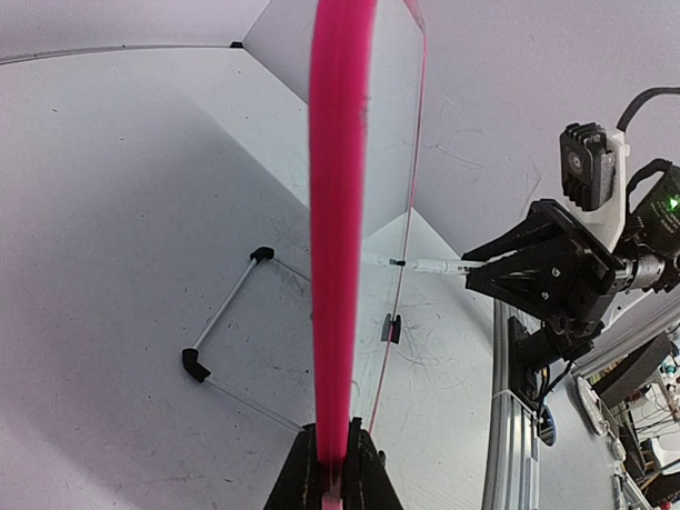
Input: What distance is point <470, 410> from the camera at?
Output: About 16.8 in from the camera.
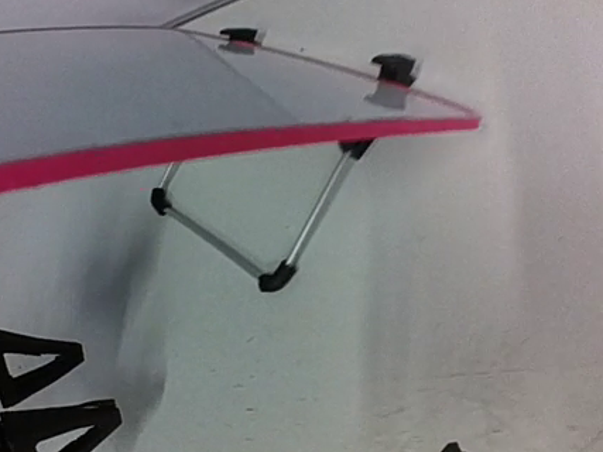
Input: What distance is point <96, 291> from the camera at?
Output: About 15.6 in from the camera.
